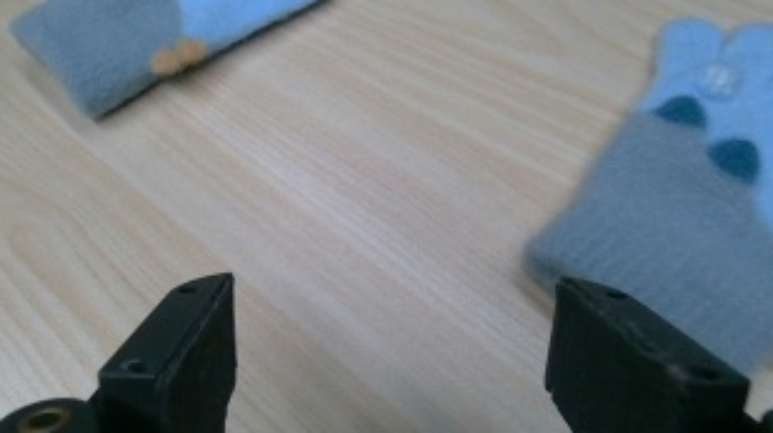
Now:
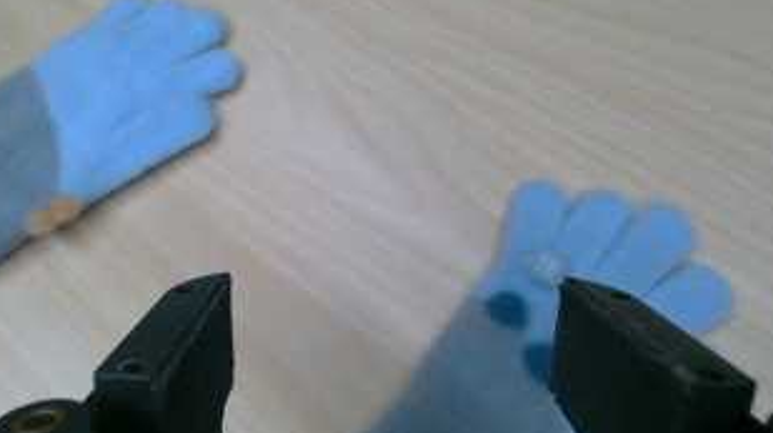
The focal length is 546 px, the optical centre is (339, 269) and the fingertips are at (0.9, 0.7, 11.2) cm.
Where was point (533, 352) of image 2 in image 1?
[719, 149]
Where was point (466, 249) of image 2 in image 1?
[613, 82]
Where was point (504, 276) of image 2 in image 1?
[668, 90]
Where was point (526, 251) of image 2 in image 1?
[688, 69]
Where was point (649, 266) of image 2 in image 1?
out of view
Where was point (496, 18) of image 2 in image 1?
out of view
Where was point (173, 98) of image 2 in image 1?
out of view
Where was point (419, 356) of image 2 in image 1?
[577, 176]
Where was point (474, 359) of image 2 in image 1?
[649, 163]
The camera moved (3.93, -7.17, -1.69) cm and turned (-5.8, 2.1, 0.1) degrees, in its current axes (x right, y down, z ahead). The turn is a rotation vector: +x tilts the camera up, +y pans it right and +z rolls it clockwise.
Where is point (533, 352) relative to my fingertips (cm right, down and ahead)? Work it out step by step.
Same point in image 1: (719, 149)
Lens distortion: small
Without the rotation = (719, 149) rotated by (5.8, -2.1, -0.1) degrees = (700, 93)
Disparity in y = 93 − 352 = -259 px
Pixels from centre = 93 − 269 = -176 px
Depth = (focal length × move down − pixels from centre × move ahead) / disparity = (546 × (-7.17) − (-176) × (-1.69)) / (-259) = (-3914.82 − 297.44) / (-259) = -4212.26 / (-259) = 16.3 cm
Right of the camera = (x − centre x) × depth / focal length = (533 − 339) × 16.3 / 546 = 5.8 cm
Down from the camera = (y − centre y) × depth / focal length = (352 − 269) × 16.3 / 546 = 2.5 cm
From the fingertips = (right, down, depth) − fingertips = (5.8, 2.5, 16.3) − (0.9, 0.7, 11.2) = (4.9, 1.8, 5.1) cm
Would the fingertips close on that exact spot? no
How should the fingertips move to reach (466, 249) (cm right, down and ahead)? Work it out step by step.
Same point in image 1: (613, 82)
Lens distortion: small
Without the rotation = (613, 82) rotated by (5.8, -2.1, -0.1) degrees = (599, 21)
Disparity in y = 21 − 249 = -228 px
Pixels from centre = 21 − 269 = -248 px
Depth = (focal length × move down − pixels from centre × move ahead) / disparity = (546 × (-7.17) − (-248) × (-1.69)) / (-228) = (-3914.82 − 419.12) / (-228) = -4333.94 / (-228) = 19.0 cm
Right of the camera = (x − centre x) × depth / focal length = (466 − 339) × 19.0 / 546 = 4.4 cm
Down from the camera = (y − centre y) × depth / focal length = (249 − 269) × 19.0 / 546 = -0.7 cm
From the fingertips = (right, down, depth) − fingertips = (4.4, -0.7, 19.0) − (0.9, 0.7, 11.2) = (3.5, -1.4, 7.8) cm
Would the fingertips close on that exact spot? no
